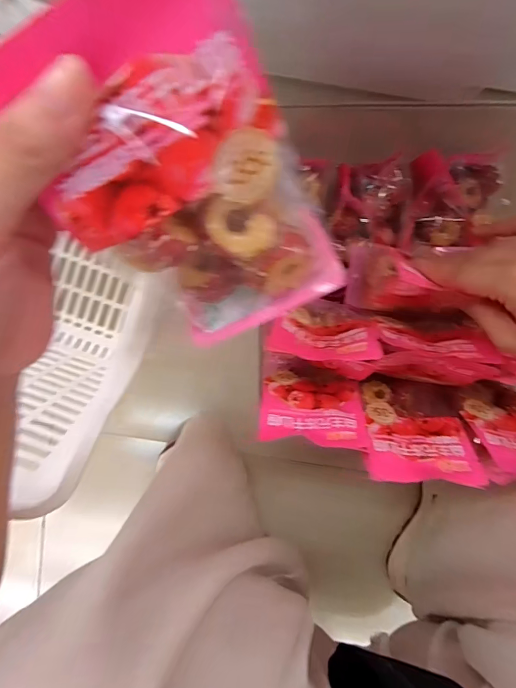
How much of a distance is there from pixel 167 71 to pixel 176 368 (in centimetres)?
43.7

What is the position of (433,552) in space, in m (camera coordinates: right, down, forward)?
(0.175, 0.203, 0.409)

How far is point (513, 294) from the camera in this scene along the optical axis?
0.692ft

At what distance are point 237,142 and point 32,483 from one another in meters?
0.291

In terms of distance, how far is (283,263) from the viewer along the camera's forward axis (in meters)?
0.164

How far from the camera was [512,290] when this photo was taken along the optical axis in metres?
0.211

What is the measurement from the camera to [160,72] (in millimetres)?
104

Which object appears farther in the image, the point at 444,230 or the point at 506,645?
the point at 444,230

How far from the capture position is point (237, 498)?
399 mm

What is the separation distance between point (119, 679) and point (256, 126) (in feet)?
0.606

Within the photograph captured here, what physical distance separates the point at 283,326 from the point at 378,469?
0.118m

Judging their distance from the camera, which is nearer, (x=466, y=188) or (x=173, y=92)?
(x=173, y=92)

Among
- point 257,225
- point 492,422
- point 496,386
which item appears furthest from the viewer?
point 496,386

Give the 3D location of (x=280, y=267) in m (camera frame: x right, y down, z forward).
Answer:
(0.010, -0.034, 0.165)

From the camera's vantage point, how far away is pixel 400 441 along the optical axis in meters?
0.305

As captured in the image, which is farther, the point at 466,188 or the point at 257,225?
the point at 466,188

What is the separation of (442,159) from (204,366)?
0.368 m

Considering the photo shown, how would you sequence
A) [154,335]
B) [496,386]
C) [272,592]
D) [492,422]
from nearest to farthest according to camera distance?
[272,592], [492,422], [496,386], [154,335]

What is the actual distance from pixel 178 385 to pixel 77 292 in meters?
0.170

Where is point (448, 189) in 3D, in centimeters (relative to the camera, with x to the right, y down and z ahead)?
(18.4, -15.1, 36.0)

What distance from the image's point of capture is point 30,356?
0.522 ft

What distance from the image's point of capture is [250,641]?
0.178 metres

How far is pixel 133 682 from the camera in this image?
0.461ft
